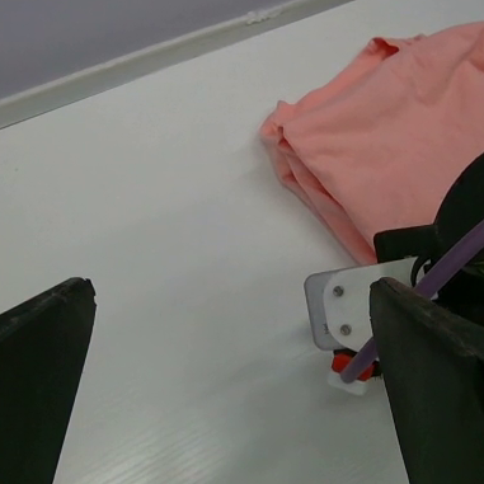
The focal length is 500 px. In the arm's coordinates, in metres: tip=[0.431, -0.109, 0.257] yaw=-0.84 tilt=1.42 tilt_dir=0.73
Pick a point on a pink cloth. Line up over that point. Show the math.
Pink cloth: at (372, 147)
Where the gripper would land: (225, 423)
Error right in the image ≈ 0.124 m
Error up in the image ≈ 0.223 m
Image right, in the arm's axes = (cos(yaw), sin(yaw)) = (cos(-0.84), sin(-0.84)) = (0.667, -0.745)
Image up, in the arm's axes = (-sin(yaw), cos(yaw)) = (0.745, 0.667)
Move = error right × image right + error up × image up = 0.124 × (0.667, -0.745) + 0.223 × (0.745, 0.667) = (0.249, 0.056) m
Target = tip + move = (0.431, -0.109) + (0.249, 0.056) = (0.680, -0.053) m
Length of the move = √(0.249² + 0.056²) = 0.255 m
Lined up before moving (within 0.02 m)? 0.255 ≥ 0.02, so no
